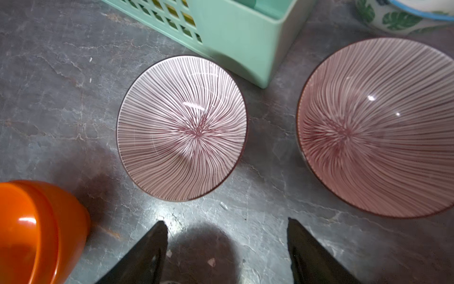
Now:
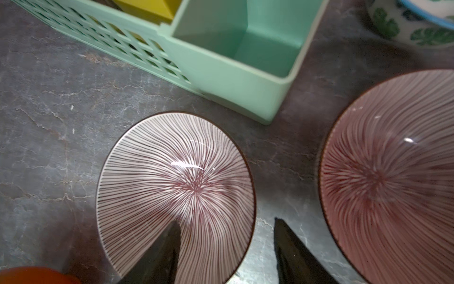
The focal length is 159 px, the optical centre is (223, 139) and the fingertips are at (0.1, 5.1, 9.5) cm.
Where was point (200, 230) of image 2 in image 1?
[198, 165]
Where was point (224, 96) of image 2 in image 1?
[230, 55]
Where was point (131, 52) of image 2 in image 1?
[153, 10]
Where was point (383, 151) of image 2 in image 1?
[353, 112]
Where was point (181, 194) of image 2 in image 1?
[184, 137]
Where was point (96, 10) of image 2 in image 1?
out of view
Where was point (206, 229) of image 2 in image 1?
[204, 164]
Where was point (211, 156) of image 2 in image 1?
[213, 104]
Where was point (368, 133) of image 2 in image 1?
[342, 95]
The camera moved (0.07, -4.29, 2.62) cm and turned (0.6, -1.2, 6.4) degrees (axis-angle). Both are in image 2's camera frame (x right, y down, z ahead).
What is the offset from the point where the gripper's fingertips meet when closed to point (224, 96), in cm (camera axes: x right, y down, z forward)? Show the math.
Same point in image 1: (230, 55)
Lens distortion: small, but non-square pixels can throw off triangulation
Depth ≈ 12.8 cm
Right of the camera ≈ 0.1 cm
Down from the camera ≈ -3.2 cm
Offset = (right, down, depth) - fingertips = (0.1, -3.2, 12.8) - (0.1, 5.1, 9.5) = (0.0, -8.3, 3.3) cm
Between the fingers? no
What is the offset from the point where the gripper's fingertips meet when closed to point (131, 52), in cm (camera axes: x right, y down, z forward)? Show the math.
Same point in image 1: (153, 10)
Lens distortion: small, but non-square pixels can throw off triangulation
Depth ≈ 15.5 cm
Right of the camera ≈ -9.0 cm
Down from the camera ≈ -7.8 cm
Offset = (right, down, depth) - fingertips = (-9.0, -7.8, 15.5) - (0.1, 5.1, 9.5) = (-9.1, -12.9, 6.0) cm
Between the fingers? no
